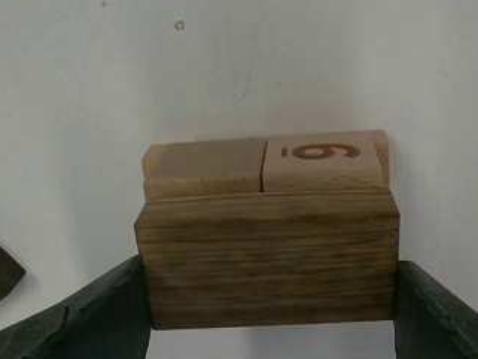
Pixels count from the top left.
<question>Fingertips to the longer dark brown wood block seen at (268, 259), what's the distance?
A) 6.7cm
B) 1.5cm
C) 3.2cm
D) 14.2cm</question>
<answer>B</answer>
